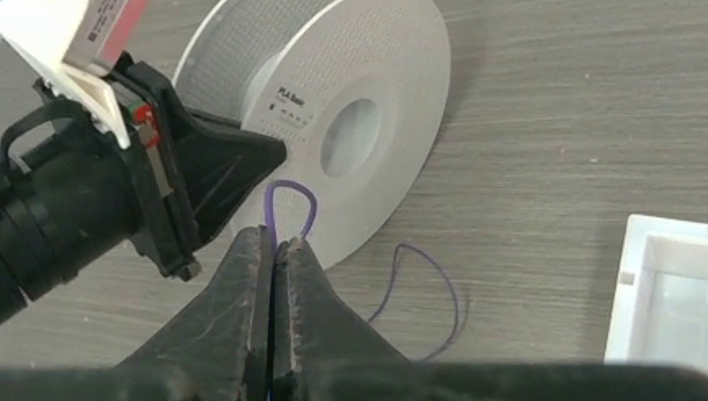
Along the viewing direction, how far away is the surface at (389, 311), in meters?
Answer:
0.510
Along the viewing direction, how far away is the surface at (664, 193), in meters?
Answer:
0.463
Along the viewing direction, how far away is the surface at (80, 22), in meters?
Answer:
0.240
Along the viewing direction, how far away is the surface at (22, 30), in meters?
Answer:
0.246
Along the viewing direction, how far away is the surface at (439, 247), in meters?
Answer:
0.511
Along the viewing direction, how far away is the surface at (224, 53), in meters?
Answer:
0.416
